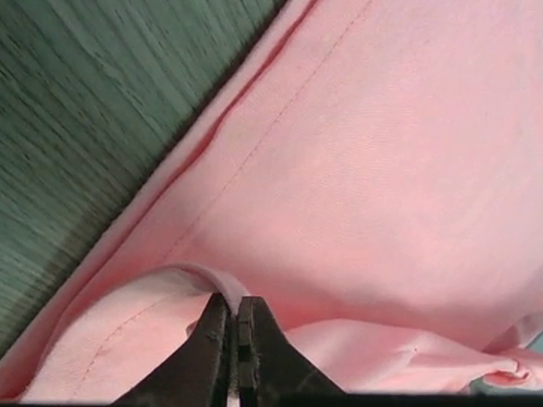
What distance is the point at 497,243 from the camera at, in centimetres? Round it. 39
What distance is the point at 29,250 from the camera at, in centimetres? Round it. 14
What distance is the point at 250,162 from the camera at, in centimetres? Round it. 17
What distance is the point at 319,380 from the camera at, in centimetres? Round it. 9
